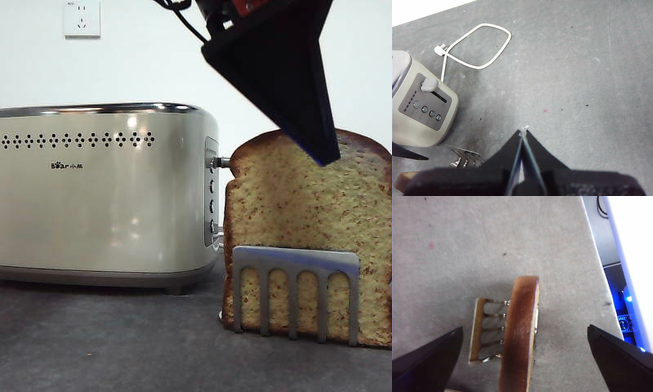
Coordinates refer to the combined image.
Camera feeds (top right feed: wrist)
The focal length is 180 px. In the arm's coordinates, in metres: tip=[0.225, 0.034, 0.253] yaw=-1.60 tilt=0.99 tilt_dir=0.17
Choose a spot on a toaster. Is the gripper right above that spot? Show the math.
Toaster: at (420, 110)
Going straight down, the gripper lands at: (564, 185)
Gap right in the image ≈ -0.246 m
Gap up in the image ≈ 0.123 m
Image right, in the arm's axes = (cos(yaw), sin(yaw)) = (cos(-1.60), sin(-1.60)) = (-0.029, -1.000)
Image up, in the arm's axes = (-sin(yaw), cos(yaw)) = (1.000, -0.029)
Move = gap right * image right + gap up * image up = -0.246 * (-0.029, -1.000) + 0.123 * (1.000, -0.029) = (0.130, 0.242) m
New position = tip + move = (0.225, 0.034) + (0.130, 0.242) = (0.355, 0.276) m
Length of the move = sqrt(0.130^2 + 0.242^2) = 0.275 m
Lined up (within 0.02 m)? 0.275 >= 0.02, so no
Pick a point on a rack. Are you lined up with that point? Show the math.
Rack: at (466, 157)
Going straight down, the gripper lands at: (564, 185)
Gap right in the image ≈ -0.204 m
Gap up in the image ≈ 0.063 m
Image right, in the arm's axes = (cos(yaw), sin(yaw)) = (cos(-1.60), sin(-1.60)) = (-0.029, -1.000)
Image up, in the arm's axes = (-sin(yaw), cos(yaw)) = (1.000, -0.029)
Move = gap right * image right + gap up * image up = -0.204 * (-0.029, -1.000) + 0.063 * (1.000, -0.029) = (0.069, 0.202) m
New position = tip + move = (0.225, 0.034) + (0.069, 0.202) = (0.294, 0.236) m
Length of the move = sqrt(0.069^2 + 0.202^2) = 0.213 m
Lined up (within 0.02 m)? 0.213 >= 0.02, so no
